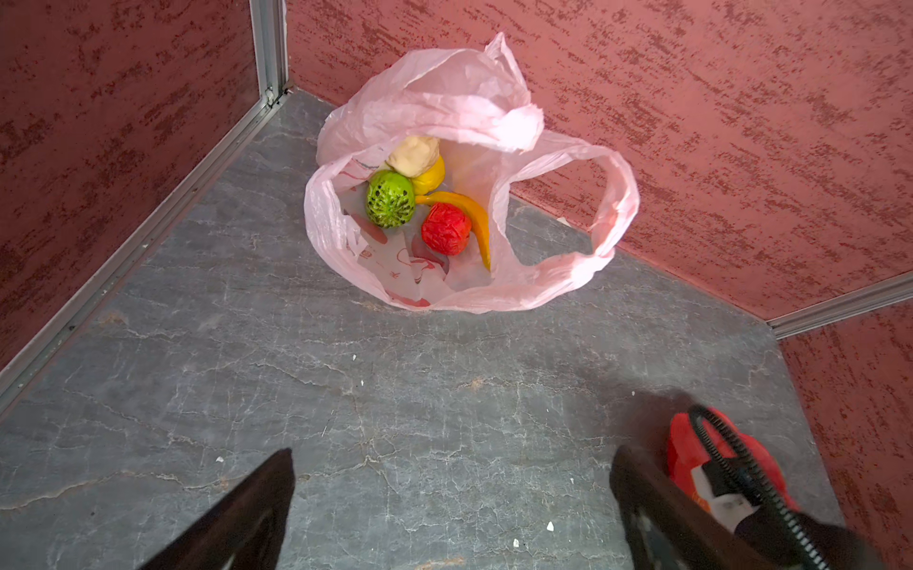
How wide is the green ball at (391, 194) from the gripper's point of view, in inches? 2.5 inches.
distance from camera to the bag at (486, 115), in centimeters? 13.3 centimeters.
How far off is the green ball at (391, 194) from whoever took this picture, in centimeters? 42.6 centimeters.
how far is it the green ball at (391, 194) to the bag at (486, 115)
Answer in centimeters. 31.1 centimeters.
